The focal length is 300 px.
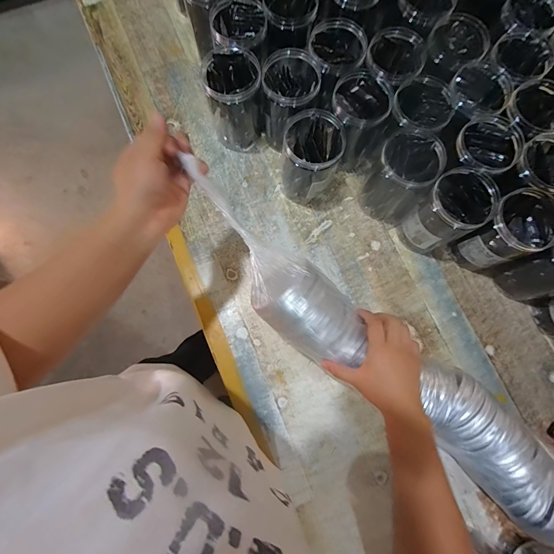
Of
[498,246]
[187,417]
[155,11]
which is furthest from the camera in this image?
[155,11]

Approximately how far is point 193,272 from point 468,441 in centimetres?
51.4

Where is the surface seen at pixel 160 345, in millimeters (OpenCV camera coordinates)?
(-457, 267, 1193)

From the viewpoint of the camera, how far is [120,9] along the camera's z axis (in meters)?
0.653

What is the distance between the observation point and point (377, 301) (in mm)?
562

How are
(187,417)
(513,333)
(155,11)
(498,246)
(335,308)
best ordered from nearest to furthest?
(187,417) → (335,308) → (498,246) → (513,333) → (155,11)

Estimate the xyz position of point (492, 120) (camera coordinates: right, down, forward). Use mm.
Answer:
(343, -248, 484)

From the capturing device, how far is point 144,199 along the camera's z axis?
0.297m

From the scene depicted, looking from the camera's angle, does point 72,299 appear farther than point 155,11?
No

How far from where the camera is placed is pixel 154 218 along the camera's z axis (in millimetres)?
309

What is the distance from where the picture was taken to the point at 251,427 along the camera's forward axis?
52.1 cm

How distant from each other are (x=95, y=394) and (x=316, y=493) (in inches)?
15.74

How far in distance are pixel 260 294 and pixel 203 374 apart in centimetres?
46.0

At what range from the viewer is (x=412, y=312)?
1.830 feet

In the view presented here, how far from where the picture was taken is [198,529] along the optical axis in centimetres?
18.6

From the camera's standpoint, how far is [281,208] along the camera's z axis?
23.37 inches

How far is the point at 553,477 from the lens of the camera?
41.8 centimetres

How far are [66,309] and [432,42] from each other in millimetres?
675

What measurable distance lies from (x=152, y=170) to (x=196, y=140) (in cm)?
36.5

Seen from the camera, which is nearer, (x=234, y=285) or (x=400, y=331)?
(x=400, y=331)

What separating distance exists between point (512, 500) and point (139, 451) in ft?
1.744

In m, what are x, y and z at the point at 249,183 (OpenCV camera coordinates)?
(-0.054, -0.186, 0.603)

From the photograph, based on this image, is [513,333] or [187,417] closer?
[187,417]
